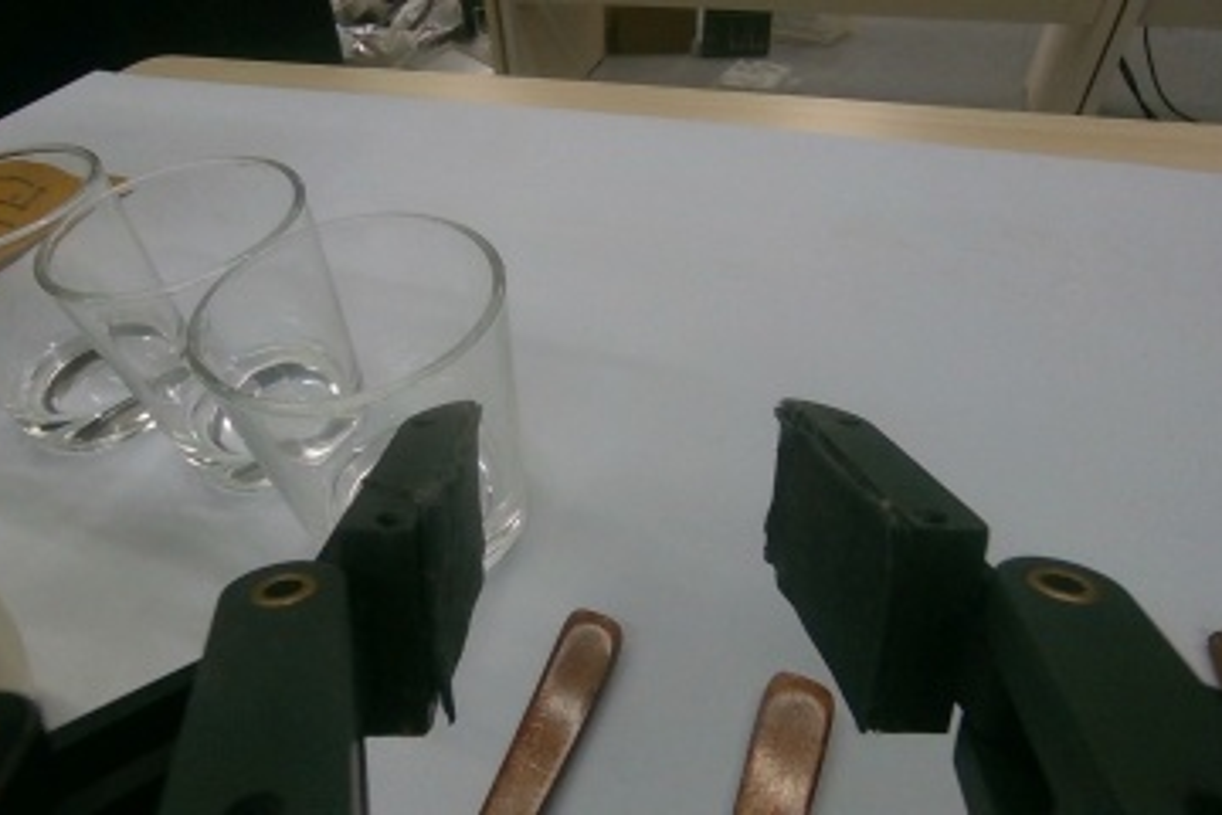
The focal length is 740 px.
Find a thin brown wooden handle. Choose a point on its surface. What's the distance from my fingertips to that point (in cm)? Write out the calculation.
Where the fingertips would meet: at (622, 452), depth ≈ 11.2 cm
Thin brown wooden handle: at (592, 636), depth ≈ 19.0 cm
Ahead = object depth - fingertip depth = 19.0 - 11.2 = 7.8 cm
Right of the fingertips ≈ -0.2 cm
Down from the fingertips ≈ 5.2 cm
Straight-line distance = sqrt(ahead^2 + right^2 + down^2) = sqrt(7.8^2 + (-0.2)^2 + 5.2^2) = 9.4 cm
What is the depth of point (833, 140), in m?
0.372
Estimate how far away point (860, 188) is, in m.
0.339
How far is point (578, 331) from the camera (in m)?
0.287
